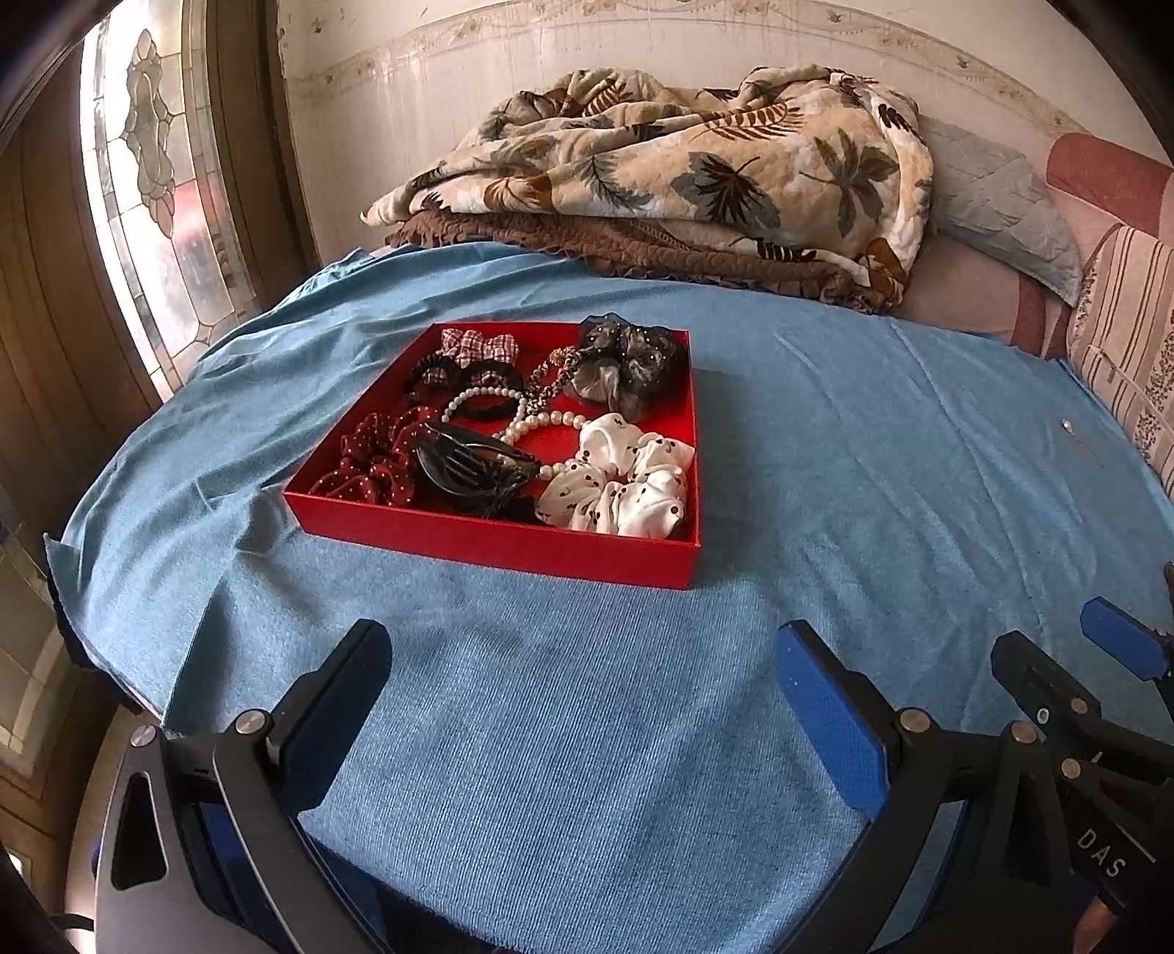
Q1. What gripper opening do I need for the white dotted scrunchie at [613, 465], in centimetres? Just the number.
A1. 6.8

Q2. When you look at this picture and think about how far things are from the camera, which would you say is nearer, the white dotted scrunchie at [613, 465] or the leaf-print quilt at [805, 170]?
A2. white dotted scrunchie

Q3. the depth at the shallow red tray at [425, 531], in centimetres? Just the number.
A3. 22.6

